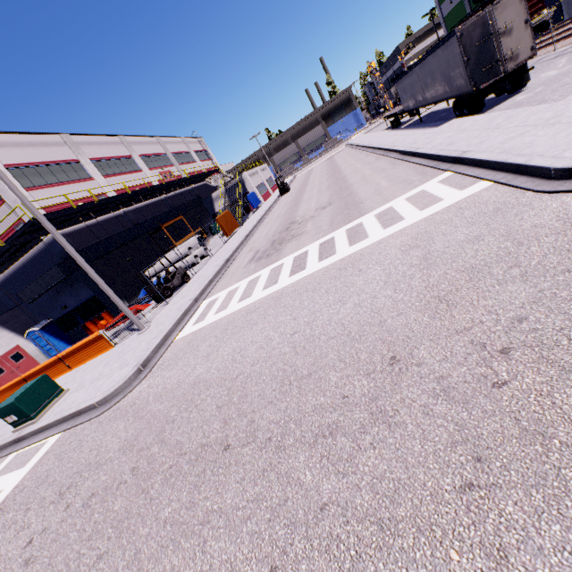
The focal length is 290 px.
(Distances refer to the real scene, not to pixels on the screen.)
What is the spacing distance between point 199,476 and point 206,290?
10.5m

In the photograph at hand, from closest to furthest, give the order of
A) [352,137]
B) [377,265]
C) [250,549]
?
[250,549], [377,265], [352,137]

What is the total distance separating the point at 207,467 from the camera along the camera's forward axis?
13.6 ft

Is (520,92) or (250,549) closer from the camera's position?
(250,549)

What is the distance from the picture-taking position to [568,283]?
11.3ft

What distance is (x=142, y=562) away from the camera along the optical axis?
3439mm

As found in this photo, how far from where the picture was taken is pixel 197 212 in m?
40.3

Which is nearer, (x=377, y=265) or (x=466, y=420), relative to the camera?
(x=466, y=420)

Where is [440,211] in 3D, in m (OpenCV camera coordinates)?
(3.84, -1.86, 7.12)

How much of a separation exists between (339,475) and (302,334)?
2964 mm

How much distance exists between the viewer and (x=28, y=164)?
21266 mm

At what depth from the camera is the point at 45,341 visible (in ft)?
75.3

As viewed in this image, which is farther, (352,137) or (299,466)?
(352,137)

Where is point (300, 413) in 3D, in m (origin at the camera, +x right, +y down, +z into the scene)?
(0.21, 1.81, 4.05)

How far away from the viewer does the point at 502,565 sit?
1929 millimetres

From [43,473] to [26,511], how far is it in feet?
4.00

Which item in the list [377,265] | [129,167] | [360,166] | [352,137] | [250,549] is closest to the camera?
[250,549]

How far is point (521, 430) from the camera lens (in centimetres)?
249

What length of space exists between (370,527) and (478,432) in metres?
1.31

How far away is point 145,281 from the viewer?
17391 mm

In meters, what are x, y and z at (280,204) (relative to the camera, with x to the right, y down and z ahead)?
(-0.61, -8.52, 29.80)

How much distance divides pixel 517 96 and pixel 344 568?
62.0ft

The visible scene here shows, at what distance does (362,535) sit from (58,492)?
6602mm
